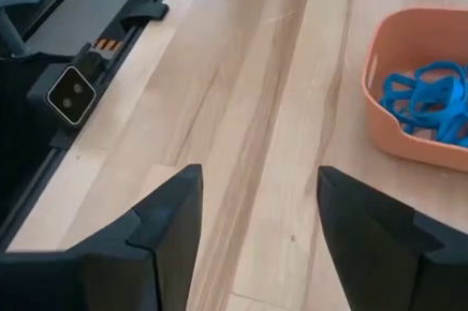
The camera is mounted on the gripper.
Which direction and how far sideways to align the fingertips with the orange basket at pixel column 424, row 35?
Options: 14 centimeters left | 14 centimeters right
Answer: 14 centimeters right
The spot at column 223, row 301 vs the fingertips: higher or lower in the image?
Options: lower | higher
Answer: lower
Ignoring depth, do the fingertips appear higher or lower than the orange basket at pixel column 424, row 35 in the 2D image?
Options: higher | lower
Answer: lower
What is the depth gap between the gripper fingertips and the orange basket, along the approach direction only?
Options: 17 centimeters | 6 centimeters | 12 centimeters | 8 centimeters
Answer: 17 centimeters
